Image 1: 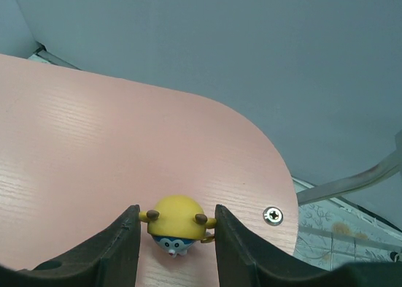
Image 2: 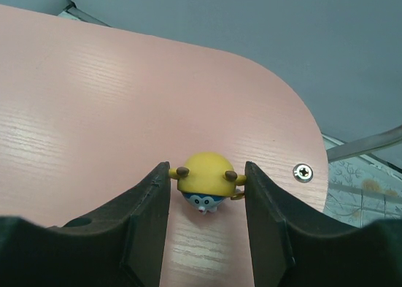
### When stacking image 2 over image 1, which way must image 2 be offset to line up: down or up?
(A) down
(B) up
(A)

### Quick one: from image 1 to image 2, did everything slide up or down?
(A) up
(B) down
(A)

